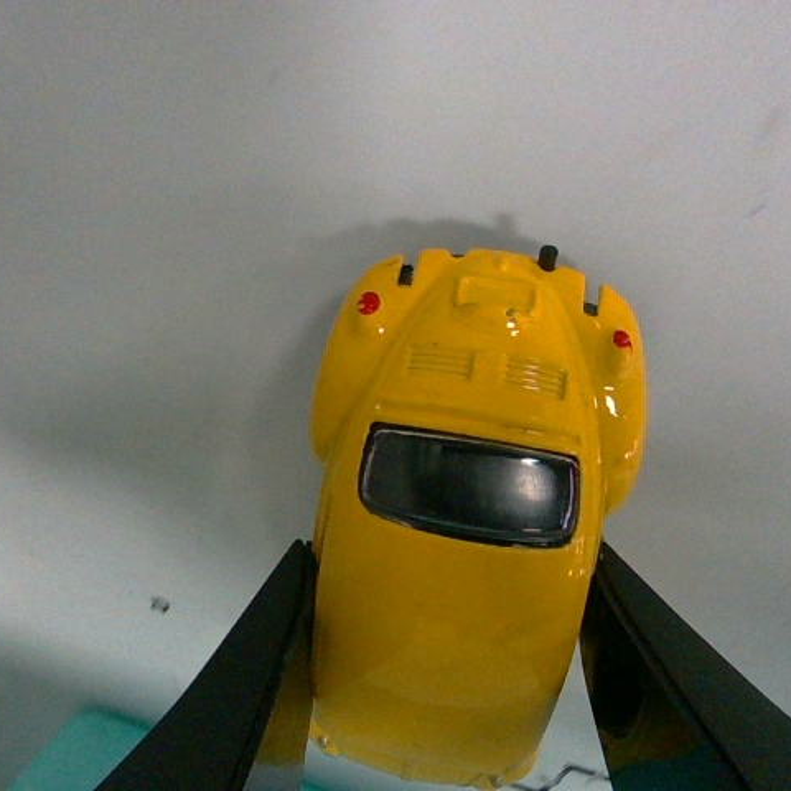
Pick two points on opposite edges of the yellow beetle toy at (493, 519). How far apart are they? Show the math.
Real size ≈ 3.4 cm
Endpoints: (320, 497), (601, 534)
Apparent size = √((601 − 320)² + (534 − 497)²) = 283 px
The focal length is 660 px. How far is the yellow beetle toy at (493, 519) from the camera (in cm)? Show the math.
Depth = focal length × real size / apparent size = 660 × 3.4 / 283 = 7.9 cm
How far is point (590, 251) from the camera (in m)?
0.097
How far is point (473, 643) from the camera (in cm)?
7.7
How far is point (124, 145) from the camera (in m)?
0.104
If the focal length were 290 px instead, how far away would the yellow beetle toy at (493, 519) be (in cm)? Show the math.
Depth = focal length × real size / apparent size = 290 × 3.4 / 283 = 3.5 cm
